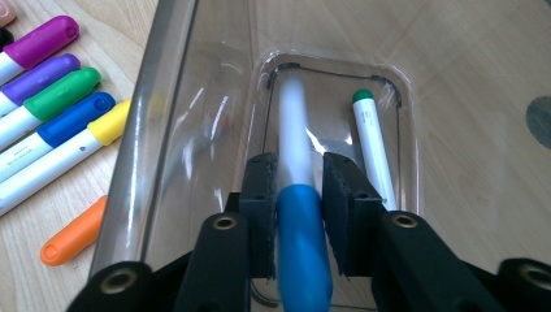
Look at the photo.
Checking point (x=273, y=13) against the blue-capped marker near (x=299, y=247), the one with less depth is the blue-capped marker near (x=299, y=247).
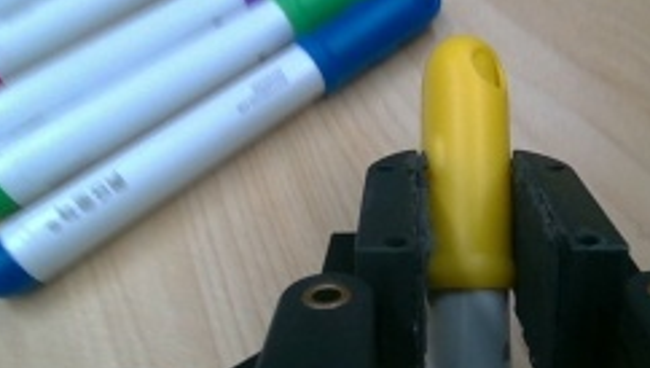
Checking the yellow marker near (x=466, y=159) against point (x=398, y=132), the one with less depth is the yellow marker near (x=466, y=159).
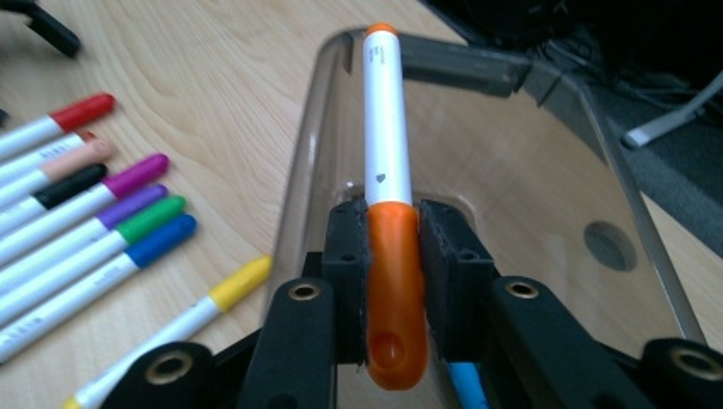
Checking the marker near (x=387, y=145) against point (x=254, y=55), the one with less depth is the marker near (x=387, y=145).
